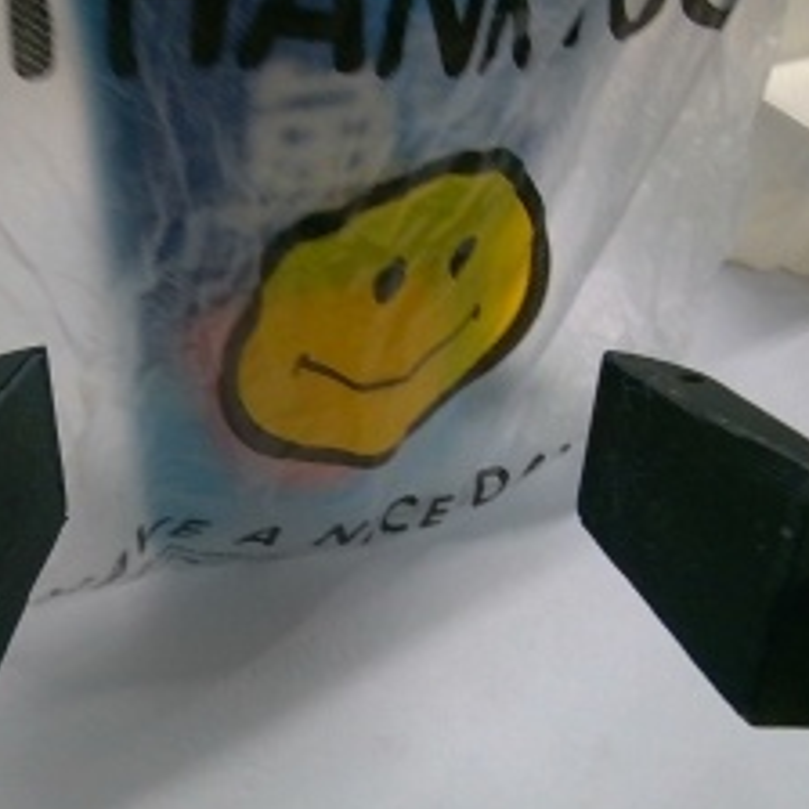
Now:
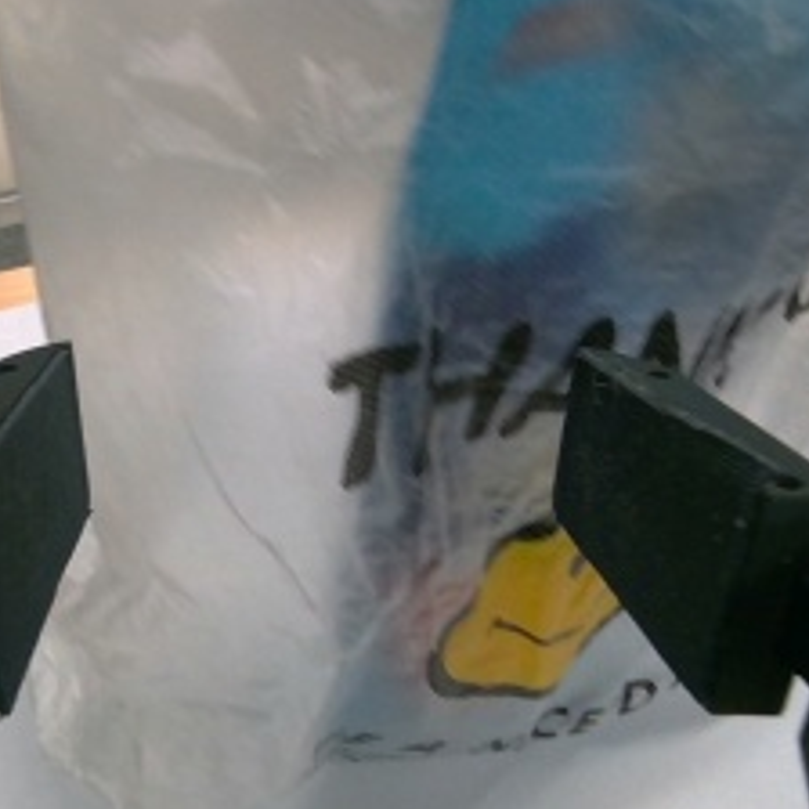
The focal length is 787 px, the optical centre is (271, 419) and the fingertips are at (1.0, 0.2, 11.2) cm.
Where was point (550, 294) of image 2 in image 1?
out of view
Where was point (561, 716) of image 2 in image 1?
[410, 506]
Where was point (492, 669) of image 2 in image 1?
[309, 425]
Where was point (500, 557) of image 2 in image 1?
[282, 263]
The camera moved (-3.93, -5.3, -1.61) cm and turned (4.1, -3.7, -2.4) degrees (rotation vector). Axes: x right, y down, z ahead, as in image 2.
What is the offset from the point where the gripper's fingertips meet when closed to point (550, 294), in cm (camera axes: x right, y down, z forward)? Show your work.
In image 1: out of view, so can't triangulate
Depth: about 14.9 cm
Right of the camera = (x - centre x) * depth / focal length = (550 - 271) * 14.9 / 787 = 5.3 cm
Down from the camera = (y - centre y) * depth / focal length = (294 - 419) * 14.9 / 787 = -2.4 cm
From the fingertips = (right, down, depth) - fingertips = (5.3, -2.4, 14.9) - (1.0, 0.2, 11.2) = (4.3, -2.6, 3.7) cm
If I closed now, would that point be between the fingertips? no
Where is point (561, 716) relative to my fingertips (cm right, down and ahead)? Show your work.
In image 1: (410, 506)
Lens distortion: small
Corrected for the turn = (410, 506) rotated by (-4.1, 3.7, 2.4) degrees = (460, 572)
Disparity in y = 572 - 716 = -144 px
Pixels from centre = 572 - 419 = 153 px
Depth = (focal length * move down - pixels from centre * move ahead) / disparity = (787 * (-5.3) - 153 * (-1.61)) / (-144) = (-4171.1 - (-246.33)) / (-144) = -3924.77 / (-144) = 27.3 cm
Right of the camera: about 10.1 cm
Down from the camera: about 10.4 cm
From the fingertips = (right, down, depth) - fingertips = (10.1, 10.4, 27.3) - (1.0, 0.2, 11.2) = (9.1, 10.2, 16.1) cm
If I closed now, would that point be between the fingertips? no
